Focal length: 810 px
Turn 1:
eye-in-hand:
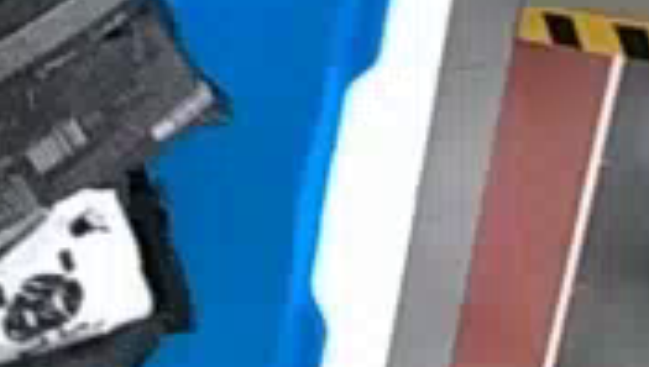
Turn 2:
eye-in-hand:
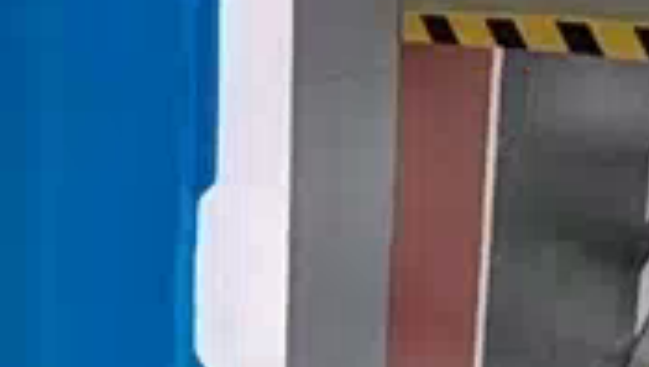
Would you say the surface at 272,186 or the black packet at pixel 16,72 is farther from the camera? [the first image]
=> The surface at 272,186
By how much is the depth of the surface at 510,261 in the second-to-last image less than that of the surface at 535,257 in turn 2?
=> 125 cm
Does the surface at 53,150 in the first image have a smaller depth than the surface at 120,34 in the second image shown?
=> Yes
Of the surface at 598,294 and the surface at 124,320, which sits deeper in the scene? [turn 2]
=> The surface at 598,294
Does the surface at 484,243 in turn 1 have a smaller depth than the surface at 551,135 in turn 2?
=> Yes
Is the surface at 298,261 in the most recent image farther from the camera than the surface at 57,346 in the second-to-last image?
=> Yes
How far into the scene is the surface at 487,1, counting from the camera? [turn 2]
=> 226 cm
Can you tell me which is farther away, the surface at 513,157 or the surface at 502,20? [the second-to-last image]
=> The surface at 513,157
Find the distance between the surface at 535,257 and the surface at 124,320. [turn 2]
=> 392 cm
